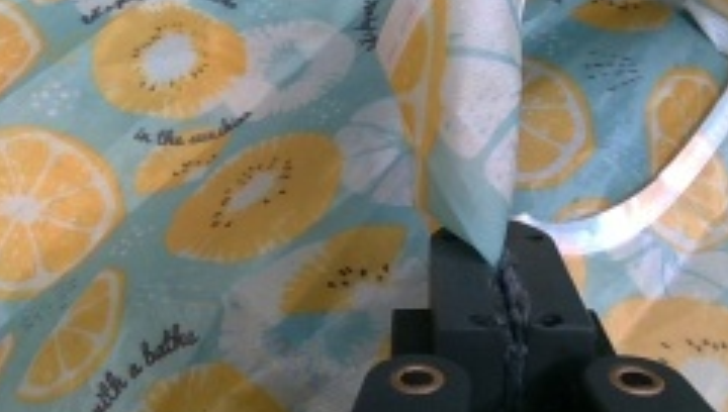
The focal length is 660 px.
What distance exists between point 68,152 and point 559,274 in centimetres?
15.6

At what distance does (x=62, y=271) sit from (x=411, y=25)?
0.121m

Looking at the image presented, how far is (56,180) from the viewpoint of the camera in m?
0.192

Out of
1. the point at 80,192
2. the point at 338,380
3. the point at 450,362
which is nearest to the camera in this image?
the point at 450,362

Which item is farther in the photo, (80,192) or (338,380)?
(80,192)

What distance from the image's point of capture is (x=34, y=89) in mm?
206

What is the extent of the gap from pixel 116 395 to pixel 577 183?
4.61 inches

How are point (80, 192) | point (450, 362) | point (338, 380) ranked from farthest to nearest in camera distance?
point (80, 192) → point (338, 380) → point (450, 362)

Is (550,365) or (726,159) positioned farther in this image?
(726,159)

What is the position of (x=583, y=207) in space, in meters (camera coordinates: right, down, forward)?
(0.054, 0.000, 0.157)

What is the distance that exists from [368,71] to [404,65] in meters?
0.084

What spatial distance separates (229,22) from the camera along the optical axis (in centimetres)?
22.7

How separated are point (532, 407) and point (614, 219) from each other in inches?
3.60

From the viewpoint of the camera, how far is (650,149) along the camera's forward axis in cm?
16.8

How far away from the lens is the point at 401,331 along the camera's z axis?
0.088 m

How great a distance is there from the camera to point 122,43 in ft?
0.717

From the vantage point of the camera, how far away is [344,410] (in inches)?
5.16

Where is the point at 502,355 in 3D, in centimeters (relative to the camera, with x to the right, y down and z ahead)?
(1.7, 1.9, 7.9)

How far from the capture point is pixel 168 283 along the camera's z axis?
15.7 cm

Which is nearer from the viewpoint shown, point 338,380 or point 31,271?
point 338,380

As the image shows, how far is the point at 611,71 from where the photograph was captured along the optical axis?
0.581 feet

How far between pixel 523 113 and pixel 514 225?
0.202 feet

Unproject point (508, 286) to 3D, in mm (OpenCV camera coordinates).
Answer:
(21, 11, 91)
